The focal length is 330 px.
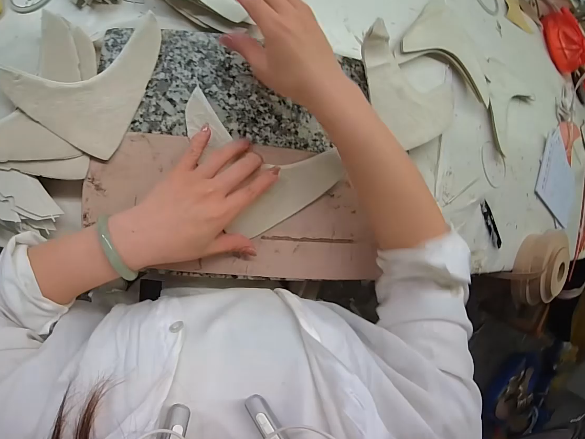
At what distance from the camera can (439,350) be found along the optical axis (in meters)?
0.229

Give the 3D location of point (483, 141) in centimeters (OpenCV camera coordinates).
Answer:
(35.0, -12.6, 49.6)

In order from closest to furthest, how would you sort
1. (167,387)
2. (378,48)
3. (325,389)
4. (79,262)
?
1. (167,387)
2. (325,389)
3. (79,262)
4. (378,48)

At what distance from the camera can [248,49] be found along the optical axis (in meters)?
0.276

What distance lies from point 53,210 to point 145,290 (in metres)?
0.141

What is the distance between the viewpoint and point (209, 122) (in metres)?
0.327

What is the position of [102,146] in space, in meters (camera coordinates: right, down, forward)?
(-0.196, -0.075, 0.290)

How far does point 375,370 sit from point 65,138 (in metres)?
0.366

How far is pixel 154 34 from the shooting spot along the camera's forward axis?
284mm

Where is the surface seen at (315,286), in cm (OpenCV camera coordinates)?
(4.0, 10.9, 52.7)

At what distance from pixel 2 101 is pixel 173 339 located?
30.5 centimetres

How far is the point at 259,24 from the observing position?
0.810 ft

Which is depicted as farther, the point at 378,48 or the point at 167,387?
the point at 378,48

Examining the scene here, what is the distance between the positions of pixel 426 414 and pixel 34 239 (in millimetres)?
371

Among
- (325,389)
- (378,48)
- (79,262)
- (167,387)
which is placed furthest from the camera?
(378,48)

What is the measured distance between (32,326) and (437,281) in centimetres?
36.8

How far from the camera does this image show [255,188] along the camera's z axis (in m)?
0.321

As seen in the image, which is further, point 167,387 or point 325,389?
point 325,389

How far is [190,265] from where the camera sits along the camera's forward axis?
0.342 m

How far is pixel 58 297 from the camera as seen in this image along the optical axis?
24.1cm

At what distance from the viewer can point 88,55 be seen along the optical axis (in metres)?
0.262

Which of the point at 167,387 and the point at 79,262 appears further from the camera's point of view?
the point at 79,262

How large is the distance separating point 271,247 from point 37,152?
0.923ft
